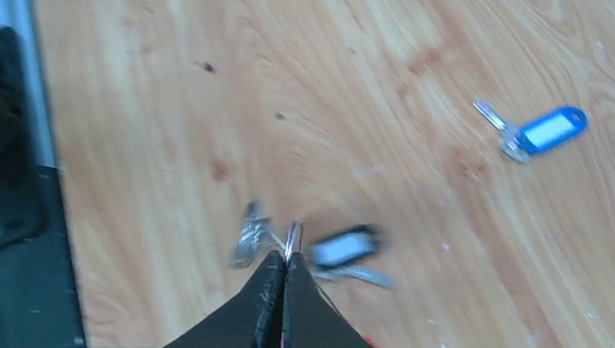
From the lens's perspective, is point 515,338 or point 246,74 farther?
point 246,74

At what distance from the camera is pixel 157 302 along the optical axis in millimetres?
340

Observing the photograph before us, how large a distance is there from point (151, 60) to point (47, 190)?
0.128 meters

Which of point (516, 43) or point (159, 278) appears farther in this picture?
point (516, 43)

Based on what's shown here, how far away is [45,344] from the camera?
338 millimetres

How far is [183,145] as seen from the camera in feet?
1.268

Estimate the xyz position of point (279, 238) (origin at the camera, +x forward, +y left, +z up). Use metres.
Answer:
(0.346, 0.018, -0.043)

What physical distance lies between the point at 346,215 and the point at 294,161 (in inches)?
2.13

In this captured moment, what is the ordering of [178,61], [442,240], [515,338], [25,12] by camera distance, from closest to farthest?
[515,338], [442,240], [178,61], [25,12]

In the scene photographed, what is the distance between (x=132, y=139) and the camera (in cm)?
39.5

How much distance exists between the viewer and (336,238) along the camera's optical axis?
1.107ft

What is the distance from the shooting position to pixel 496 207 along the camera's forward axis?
332mm

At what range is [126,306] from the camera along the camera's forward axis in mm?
341

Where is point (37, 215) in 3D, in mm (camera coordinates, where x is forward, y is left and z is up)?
(371, 192, -29)

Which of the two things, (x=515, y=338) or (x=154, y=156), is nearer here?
(x=515, y=338)

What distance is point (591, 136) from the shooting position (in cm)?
34.2

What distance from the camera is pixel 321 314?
9.6 centimetres

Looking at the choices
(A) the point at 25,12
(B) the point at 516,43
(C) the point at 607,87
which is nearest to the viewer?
(C) the point at 607,87

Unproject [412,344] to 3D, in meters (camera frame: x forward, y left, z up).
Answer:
(0.306, -0.062, -0.101)

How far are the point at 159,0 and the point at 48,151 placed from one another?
15.5 centimetres

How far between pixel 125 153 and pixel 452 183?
23.5 cm

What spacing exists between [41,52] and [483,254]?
0.388 m

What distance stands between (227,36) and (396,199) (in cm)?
19.1
